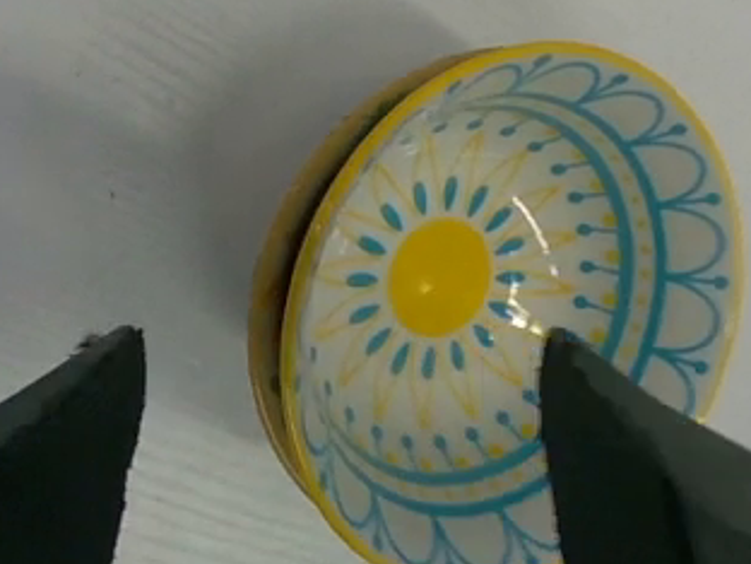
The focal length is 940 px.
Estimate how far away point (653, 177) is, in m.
0.23
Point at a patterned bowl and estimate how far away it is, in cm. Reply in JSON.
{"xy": [542, 189], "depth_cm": 24.7}
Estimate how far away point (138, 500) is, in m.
0.25
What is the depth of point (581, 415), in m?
0.12
